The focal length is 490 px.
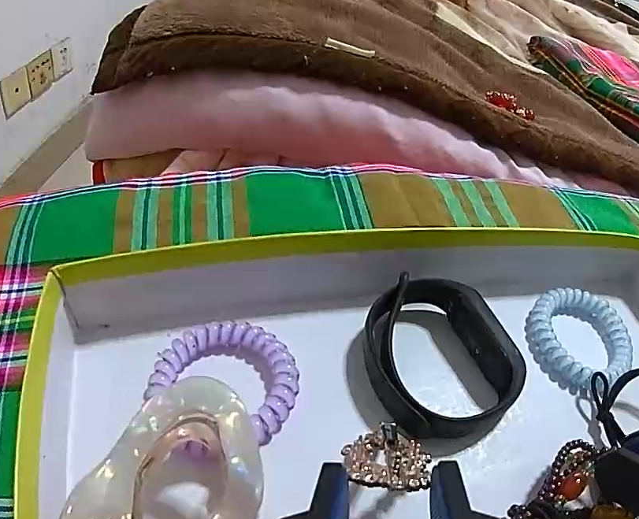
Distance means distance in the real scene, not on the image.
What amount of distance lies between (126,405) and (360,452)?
8.4 centimetres

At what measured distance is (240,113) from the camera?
36.2cm

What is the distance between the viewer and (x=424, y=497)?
0.141 metres

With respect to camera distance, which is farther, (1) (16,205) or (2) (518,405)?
(1) (16,205)

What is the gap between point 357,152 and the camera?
371mm

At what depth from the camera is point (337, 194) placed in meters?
0.246

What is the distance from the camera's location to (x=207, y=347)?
173 mm

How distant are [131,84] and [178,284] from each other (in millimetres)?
281

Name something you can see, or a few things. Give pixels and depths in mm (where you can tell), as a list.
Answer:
- rhinestone clip (387, 461): 138 mm
- dark bead bracelet (576, 504)
- black wristband (442, 354): 183 mm
- brown blanket (395, 24): 443 mm
- blue coil tie (580, 335)
- purple coil tie (269, 362)

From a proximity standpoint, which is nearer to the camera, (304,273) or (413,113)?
(304,273)

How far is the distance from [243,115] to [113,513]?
31.5 cm

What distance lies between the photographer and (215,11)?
1.249 ft

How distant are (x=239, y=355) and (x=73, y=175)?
1125 millimetres

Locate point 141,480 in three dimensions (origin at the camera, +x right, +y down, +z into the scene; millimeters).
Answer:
(-47, 53, 107)

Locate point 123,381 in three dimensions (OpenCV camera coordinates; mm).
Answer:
(-73, 41, 163)

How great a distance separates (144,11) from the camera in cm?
39.5

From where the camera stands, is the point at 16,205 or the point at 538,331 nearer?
the point at 538,331

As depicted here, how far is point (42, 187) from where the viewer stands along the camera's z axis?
105.2 centimetres
